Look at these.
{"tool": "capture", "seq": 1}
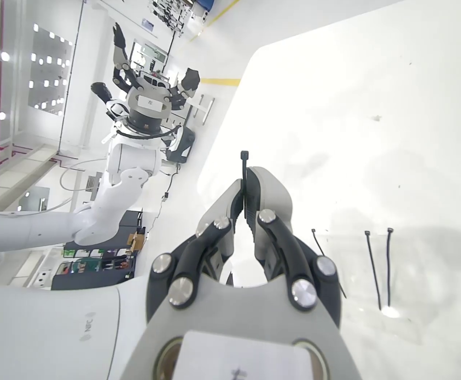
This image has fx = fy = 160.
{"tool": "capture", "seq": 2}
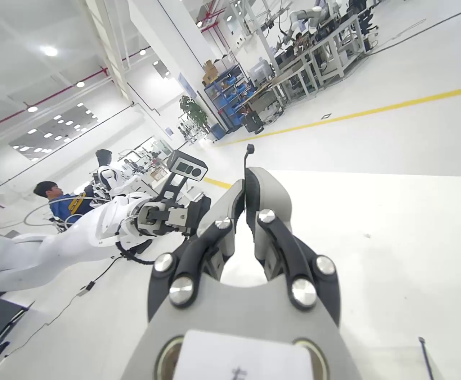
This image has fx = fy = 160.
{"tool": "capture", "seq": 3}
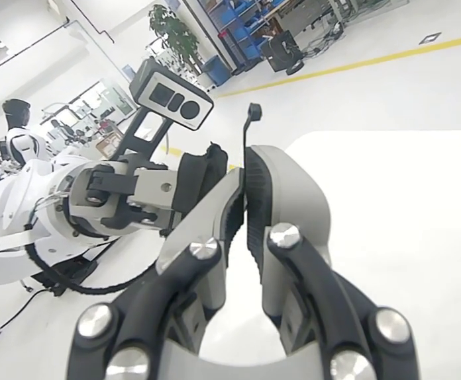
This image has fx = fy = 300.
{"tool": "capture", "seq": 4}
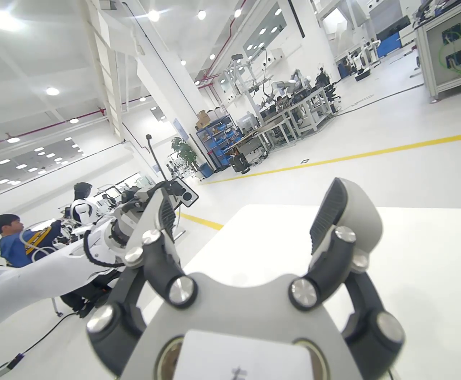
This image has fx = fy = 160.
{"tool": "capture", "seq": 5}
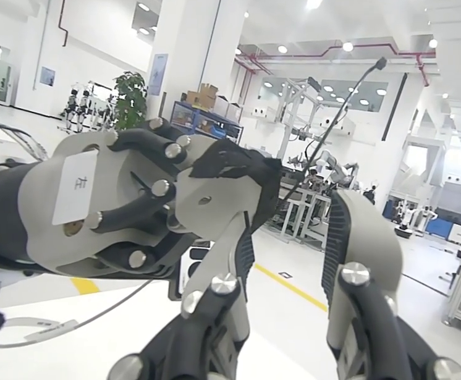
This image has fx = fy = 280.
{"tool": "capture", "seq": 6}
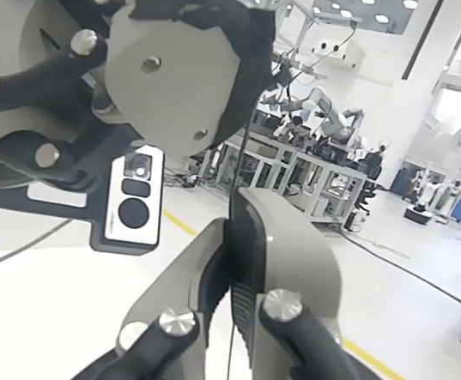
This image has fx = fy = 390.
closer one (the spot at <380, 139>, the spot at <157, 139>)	The spot at <157, 139>.
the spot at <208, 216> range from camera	338.4 cm.
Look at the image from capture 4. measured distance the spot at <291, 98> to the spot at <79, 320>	508.2 cm.
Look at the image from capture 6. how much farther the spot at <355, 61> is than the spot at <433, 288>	270.3 cm.
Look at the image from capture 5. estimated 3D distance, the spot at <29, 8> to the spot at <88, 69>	132.8 cm.
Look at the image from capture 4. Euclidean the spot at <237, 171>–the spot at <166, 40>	457.5 cm.
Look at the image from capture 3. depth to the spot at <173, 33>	507.1 cm.
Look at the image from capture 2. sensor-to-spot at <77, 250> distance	32.9 cm.
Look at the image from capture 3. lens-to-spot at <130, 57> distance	648.4 cm.
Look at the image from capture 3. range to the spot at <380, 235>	38.1 cm.
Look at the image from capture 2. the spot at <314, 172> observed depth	55.2 cm.
